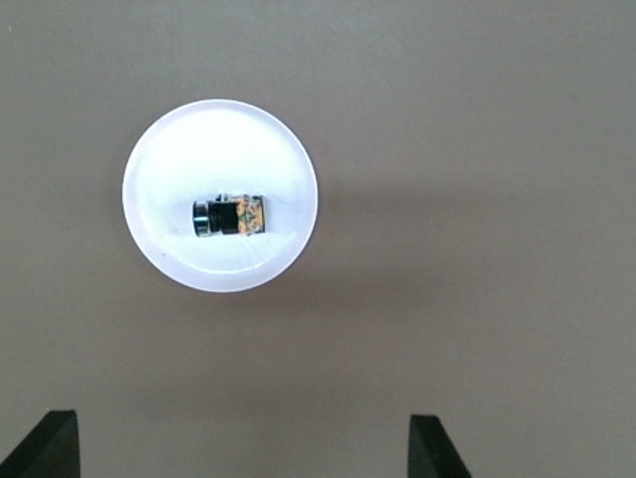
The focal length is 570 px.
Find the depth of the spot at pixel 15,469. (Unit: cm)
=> 11.7 cm
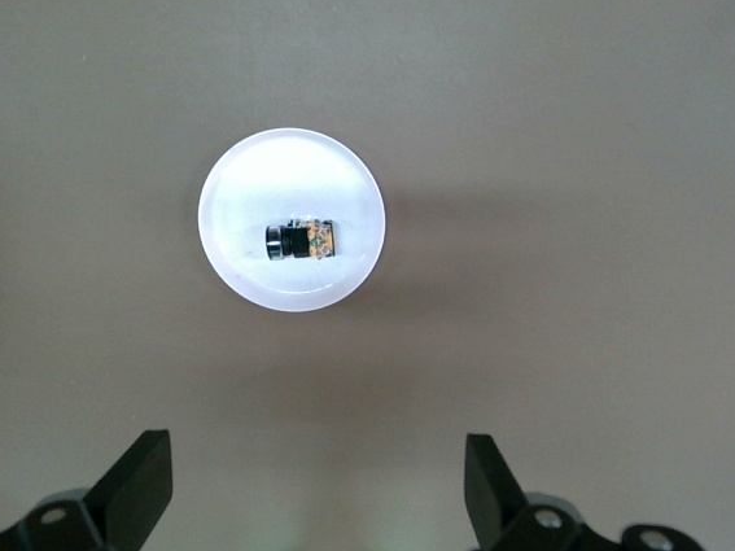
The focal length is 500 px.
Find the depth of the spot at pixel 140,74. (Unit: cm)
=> 46.5 cm
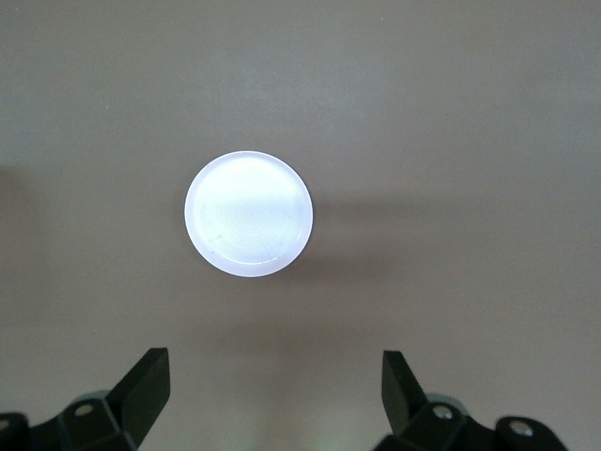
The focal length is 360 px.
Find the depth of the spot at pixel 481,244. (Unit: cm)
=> 55.0 cm
